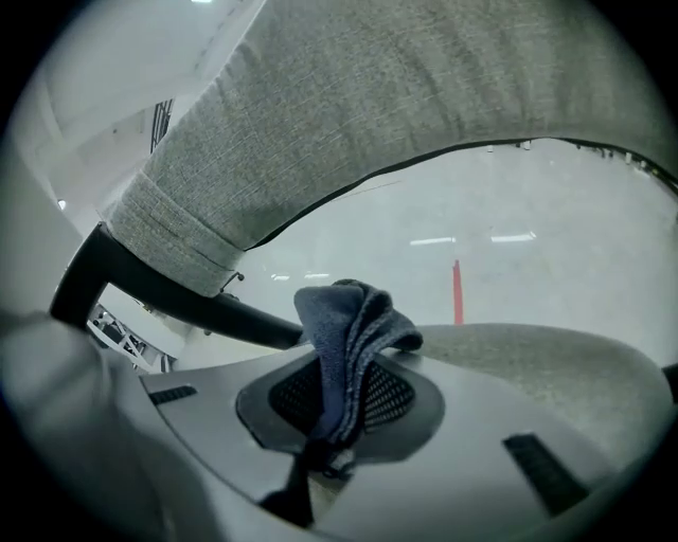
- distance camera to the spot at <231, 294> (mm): 1242
